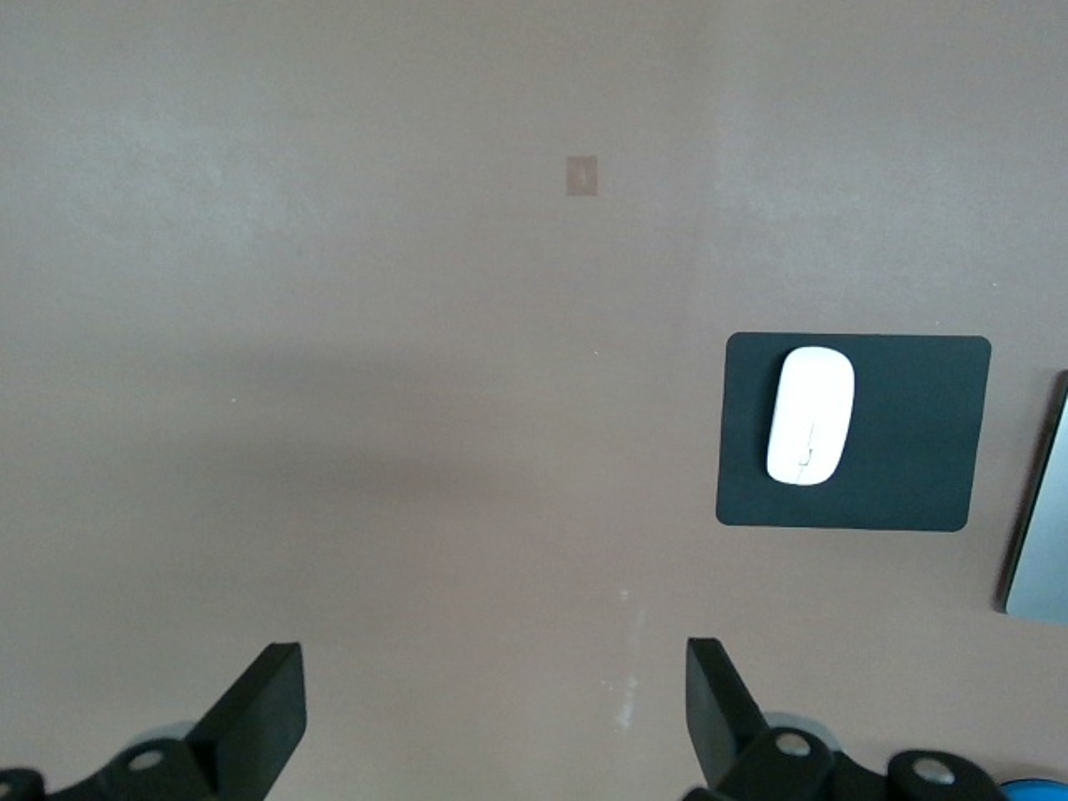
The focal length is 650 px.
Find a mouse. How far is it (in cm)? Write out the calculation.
Position in the image: (813, 399)
Edges: (800, 484), (823, 347)
Size in pixels = sqrt((823 - 800)^2 + (484 - 347)^2) = 139 px
Real size ≈ 11.1 cm
Distance from the camera = focal length * real size / size in pixels = 650 * 11.1 / 139 = 51.9 cm
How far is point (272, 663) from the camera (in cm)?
13.8
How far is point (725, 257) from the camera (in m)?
0.51
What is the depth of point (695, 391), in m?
0.53
